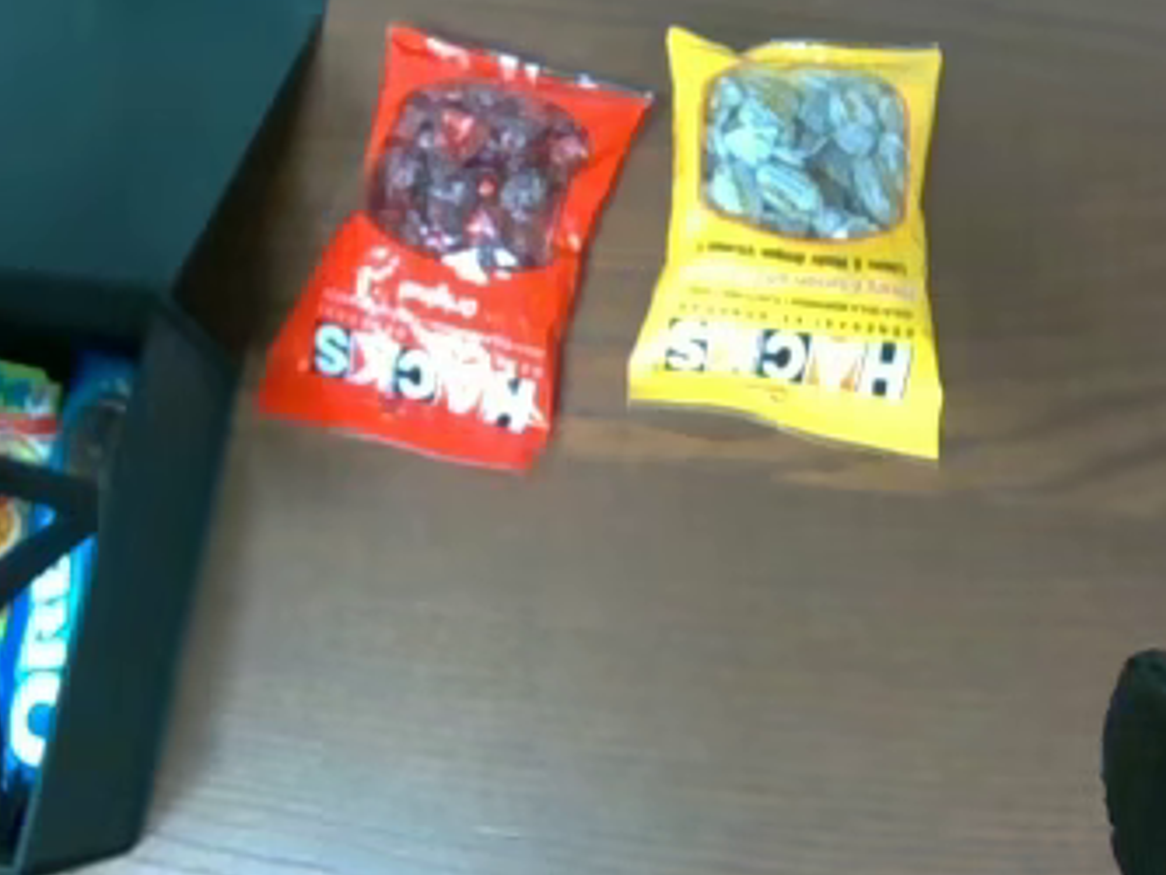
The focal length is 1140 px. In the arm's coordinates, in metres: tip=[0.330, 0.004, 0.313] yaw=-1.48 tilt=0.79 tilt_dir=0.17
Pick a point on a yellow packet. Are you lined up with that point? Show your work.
Yellow packet: at (793, 330)
Spot straight below the gripper: (616, 751)
Error right in the image ≈ 0.067 m
Error up in the image ≈ 0.145 m
Image right, in the arm's axes = (cos(yaw), sin(yaw)) = (cos(-1.48), sin(-1.48)) = (0.091, -0.996)
Image up, in the arm's axes = (-sin(yaw), cos(yaw)) = (0.996, 0.091)
Move = error right * image right + error up * image up = 0.067 * (0.091, -0.996) + 0.145 * (0.996, 0.091) = (0.151, -0.054) m
New position = tip + move = (0.330, 0.004) + (0.151, -0.054) = (0.481, -0.050) m
Distance to move = sqrt(0.151^2 + (-0.054)^2) = 0.160 m
Lined up (within 0.02 m)? 0.160 >= 0.02, so no
